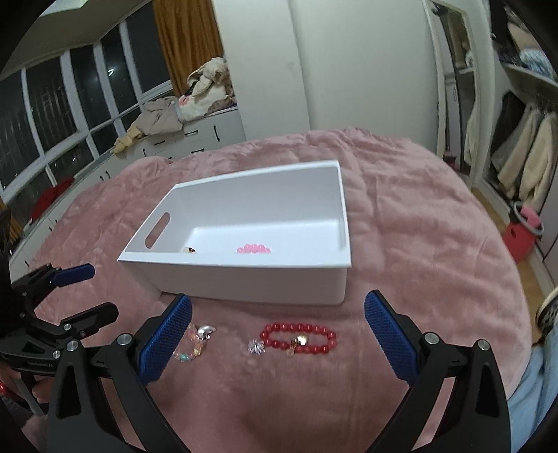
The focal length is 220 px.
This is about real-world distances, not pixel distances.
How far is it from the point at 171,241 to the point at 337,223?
0.285 meters

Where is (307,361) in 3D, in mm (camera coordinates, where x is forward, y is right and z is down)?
(187, 29, 132)

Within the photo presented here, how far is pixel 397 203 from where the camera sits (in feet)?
1.037

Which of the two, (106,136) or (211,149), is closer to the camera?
(211,149)

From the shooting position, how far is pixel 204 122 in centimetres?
141.6

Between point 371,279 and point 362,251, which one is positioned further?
point 362,251

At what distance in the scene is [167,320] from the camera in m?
0.080

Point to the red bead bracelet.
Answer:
[299, 339]

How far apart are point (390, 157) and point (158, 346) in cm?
51.2

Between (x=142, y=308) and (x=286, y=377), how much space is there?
23.9 centimetres

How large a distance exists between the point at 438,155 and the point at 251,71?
3.995 feet

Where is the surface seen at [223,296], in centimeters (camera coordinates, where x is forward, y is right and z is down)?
(25.7, -7.0, 8.1)

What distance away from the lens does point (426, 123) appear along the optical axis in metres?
0.968

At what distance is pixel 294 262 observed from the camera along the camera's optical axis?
6.66 inches

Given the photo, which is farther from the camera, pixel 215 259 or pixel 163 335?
pixel 215 259

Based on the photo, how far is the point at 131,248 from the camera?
256mm

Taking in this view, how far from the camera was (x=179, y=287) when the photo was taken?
0.266 m

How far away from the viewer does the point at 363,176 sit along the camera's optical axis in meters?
0.400
